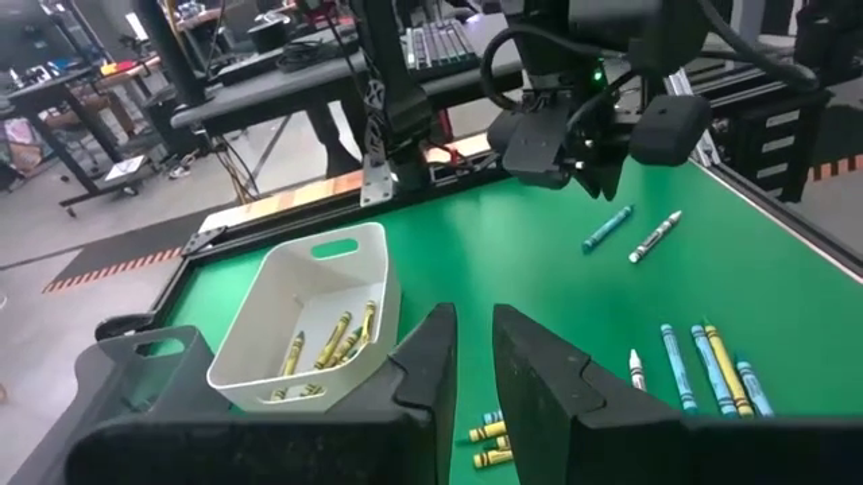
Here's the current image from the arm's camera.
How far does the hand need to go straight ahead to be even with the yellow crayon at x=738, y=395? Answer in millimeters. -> 150 millimeters
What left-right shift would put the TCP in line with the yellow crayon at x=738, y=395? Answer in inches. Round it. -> 8 inches right
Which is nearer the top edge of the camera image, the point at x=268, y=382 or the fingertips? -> the fingertips
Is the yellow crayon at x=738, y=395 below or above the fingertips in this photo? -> below
